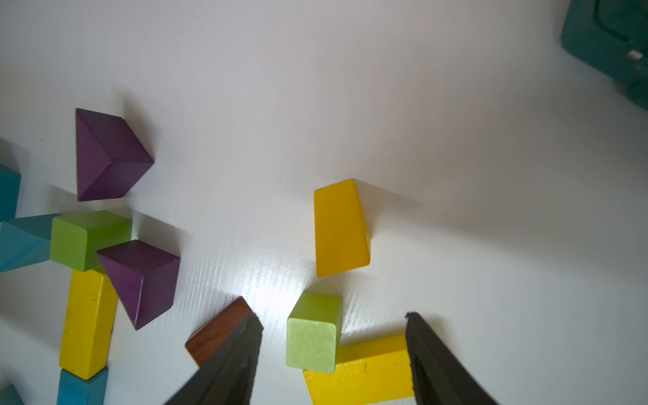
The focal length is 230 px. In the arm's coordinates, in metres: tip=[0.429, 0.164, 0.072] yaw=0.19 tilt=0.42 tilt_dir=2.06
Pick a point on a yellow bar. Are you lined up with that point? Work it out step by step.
Yellow bar: at (343, 239)
Spot straight below the gripper: (342, 270)
Gap right in the picture ≈ 0.002 m
Gap up in the picture ≈ 0.028 m
Picture right, in the arm's axes = (cos(yaw), sin(yaw)) = (cos(0.19), sin(0.19)) = (0.982, 0.189)
Picture up, in the arm's axes = (-sin(yaw), cos(yaw)) = (-0.189, 0.982)
Move = gap right × picture right + gap up × picture up = 0.002 × (0.982, 0.189) + 0.028 × (-0.189, 0.982) = (-0.003, 0.028) m
Target = tip + move = (0.429, 0.164) + (-0.003, 0.028) = (0.426, 0.192) m
Distance to move = √((-0.003)² + 0.028²) = 0.028 m
Lined up (within 0.02 m)? 0.028 ≥ 0.02, so no
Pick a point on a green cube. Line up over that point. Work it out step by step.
Green cube: at (316, 315)
Spot straight below the gripper: (342, 270)
Gap right in the picture ≈ -0.013 m
Gap up in the picture ≈ -0.017 m
Picture right, in the arm's axes = (cos(yaw), sin(yaw)) = (cos(0.19), sin(0.19)) = (0.982, 0.189)
Picture up, in the arm's axes = (-sin(yaw), cos(yaw)) = (-0.189, 0.982)
Move = gap right × picture right + gap up × picture up = -0.013 × (0.982, 0.189) + (-0.017) × (-0.189, 0.982) = (-0.010, -0.019) m
Target = tip + move = (0.429, 0.164) + (-0.010, -0.019) = (0.419, 0.145) m
Distance to move = √((-0.010)² + (-0.019)²) = 0.021 m
Lined up already (within 0.02 m)? 0.021 ≥ 0.02, so no
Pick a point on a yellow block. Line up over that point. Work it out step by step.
Yellow block: at (93, 296)
Spot straight below the gripper: (342, 270)
Gap right in the picture ≈ -0.193 m
Gap up in the picture ≈ -0.026 m
Picture right, in the arm's axes = (cos(yaw), sin(yaw)) = (cos(0.19), sin(0.19)) = (0.982, 0.189)
Picture up, in the arm's axes = (-sin(yaw), cos(yaw)) = (-0.189, 0.982)
Move = gap right × picture right + gap up × picture up = -0.193 × (0.982, 0.189) + (-0.026) × (-0.189, 0.982) = (-0.185, -0.062) m
Target = tip + move = (0.429, 0.164) + (-0.185, -0.062) = (0.244, 0.102) m
Distance to move = √((-0.185)² + (-0.062)²) = 0.195 m
Lined up already (within 0.02 m)? 0.195 ≥ 0.02, so no
